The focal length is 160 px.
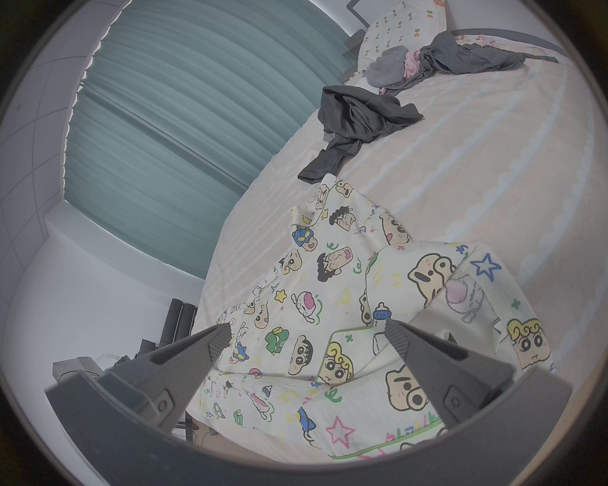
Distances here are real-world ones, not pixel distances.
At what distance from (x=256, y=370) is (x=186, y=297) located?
92.04 inches

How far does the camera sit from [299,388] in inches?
5.47

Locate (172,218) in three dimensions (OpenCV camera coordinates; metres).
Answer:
(-1.533, -0.284, 1.588)

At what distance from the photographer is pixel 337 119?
297 millimetres

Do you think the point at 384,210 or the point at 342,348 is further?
the point at 384,210

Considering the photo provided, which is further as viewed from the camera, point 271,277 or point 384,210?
point 271,277

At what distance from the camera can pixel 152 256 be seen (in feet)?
6.009

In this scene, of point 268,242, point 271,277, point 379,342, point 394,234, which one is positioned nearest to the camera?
point 379,342

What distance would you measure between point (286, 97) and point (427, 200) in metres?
1.479

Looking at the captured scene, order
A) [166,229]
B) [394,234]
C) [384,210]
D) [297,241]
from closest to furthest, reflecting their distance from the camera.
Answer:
[394,234] → [384,210] → [297,241] → [166,229]

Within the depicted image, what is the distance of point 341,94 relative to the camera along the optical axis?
25.5 cm

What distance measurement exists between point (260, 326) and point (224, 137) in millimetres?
1531

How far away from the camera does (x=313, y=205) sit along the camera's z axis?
1.096ft

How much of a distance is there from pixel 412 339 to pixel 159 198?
7.150 feet

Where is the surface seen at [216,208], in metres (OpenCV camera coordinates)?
(-0.950, -0.373, 1.626)

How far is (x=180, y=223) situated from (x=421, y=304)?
220.6 cm

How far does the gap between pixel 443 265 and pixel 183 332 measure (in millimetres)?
2408

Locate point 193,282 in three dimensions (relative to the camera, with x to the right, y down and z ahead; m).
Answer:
(-1.646, 0.588, 2.136)

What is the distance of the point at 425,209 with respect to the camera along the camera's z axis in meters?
0.166

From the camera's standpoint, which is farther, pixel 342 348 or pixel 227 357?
pixel 227 357

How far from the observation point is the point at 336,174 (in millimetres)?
343

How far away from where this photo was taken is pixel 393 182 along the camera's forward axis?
0.220 m

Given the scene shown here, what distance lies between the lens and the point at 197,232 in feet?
5.873
